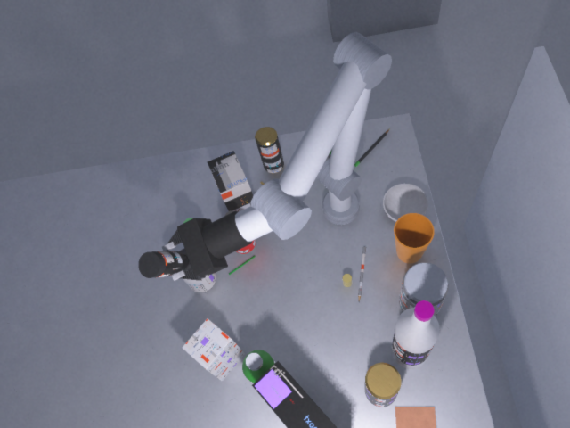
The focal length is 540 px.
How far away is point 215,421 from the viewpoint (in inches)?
44.27

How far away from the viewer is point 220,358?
3.497ft

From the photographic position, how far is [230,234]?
0.857 meters

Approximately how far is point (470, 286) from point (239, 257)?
109.4 cm

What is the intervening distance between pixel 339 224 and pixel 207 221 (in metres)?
0.443

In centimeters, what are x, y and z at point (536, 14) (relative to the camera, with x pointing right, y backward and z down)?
(117.3, -253.7, -92.8)

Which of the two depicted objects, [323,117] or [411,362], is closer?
[323,117]

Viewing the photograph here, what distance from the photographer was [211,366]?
105.4cm

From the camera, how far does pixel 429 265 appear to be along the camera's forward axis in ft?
3.525

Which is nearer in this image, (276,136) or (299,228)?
(299,228)

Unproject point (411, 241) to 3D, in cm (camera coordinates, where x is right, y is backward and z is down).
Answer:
(28.7, -124.1, 6.2)

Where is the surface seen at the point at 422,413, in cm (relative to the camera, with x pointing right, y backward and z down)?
(27.3, -107.8, 39.4)

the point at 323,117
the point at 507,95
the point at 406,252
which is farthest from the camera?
the point at 507,95

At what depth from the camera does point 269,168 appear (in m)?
1.350

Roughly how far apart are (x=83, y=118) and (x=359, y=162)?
173.5 cm

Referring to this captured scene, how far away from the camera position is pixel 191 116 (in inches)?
99.46

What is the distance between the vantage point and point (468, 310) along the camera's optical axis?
1.976m

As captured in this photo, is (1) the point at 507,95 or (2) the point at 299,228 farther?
(1) the point at 507,95

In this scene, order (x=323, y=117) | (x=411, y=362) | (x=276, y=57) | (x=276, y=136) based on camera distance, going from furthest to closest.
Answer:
(x=276, y=57)
(x=276, y=136)
(x=411, y=362)
(x=323, y=117)

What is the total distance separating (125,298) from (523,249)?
1.075 m

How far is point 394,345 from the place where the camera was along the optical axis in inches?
41.34

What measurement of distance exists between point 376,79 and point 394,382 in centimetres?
54.3

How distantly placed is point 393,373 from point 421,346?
0.092m
